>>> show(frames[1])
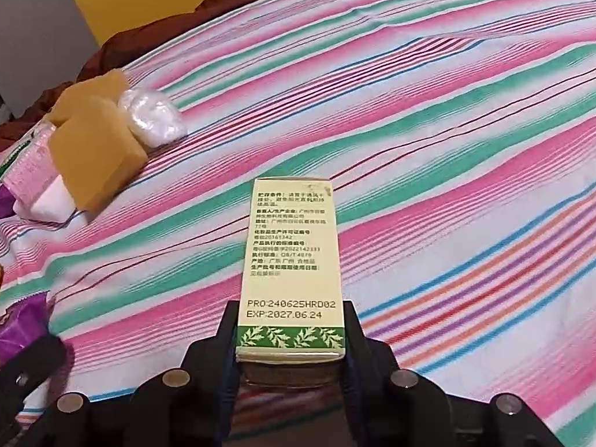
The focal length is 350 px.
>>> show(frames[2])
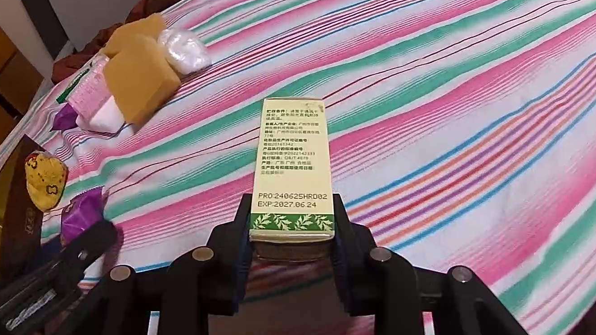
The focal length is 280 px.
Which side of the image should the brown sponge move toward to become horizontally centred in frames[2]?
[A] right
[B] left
A
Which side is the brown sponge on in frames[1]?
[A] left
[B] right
A
